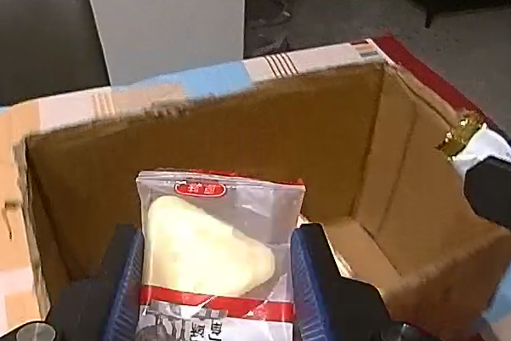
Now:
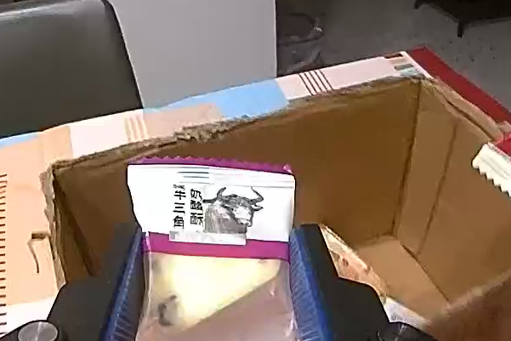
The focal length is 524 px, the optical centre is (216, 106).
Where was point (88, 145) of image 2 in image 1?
[57, 120]
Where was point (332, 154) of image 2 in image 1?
[295, 134]
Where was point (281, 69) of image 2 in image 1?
[247, 51]
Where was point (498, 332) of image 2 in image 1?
[452, 311]
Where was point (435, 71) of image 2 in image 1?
[400, 59]
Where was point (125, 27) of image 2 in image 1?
[95, 5]
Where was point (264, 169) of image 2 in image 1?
moved
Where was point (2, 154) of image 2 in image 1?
out of view
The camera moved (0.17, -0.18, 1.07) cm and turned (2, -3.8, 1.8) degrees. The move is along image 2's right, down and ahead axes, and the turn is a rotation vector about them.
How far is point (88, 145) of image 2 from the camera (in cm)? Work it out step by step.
In image 1: (57, 120)
Lens distortion: too large to triangulate
Depth by eye ~ 52.5 cm
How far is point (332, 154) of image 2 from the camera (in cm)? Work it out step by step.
In image 1: (295, 134)
Lens distortion: small
Without the rotation = (295, 134) rotated by (-2, 3.8, -1.8) degrees = (332, 150)
Parallax in y = 150 - 154 = -4 px, too small to triangulate
Depth by eye ~ 31.4 cm
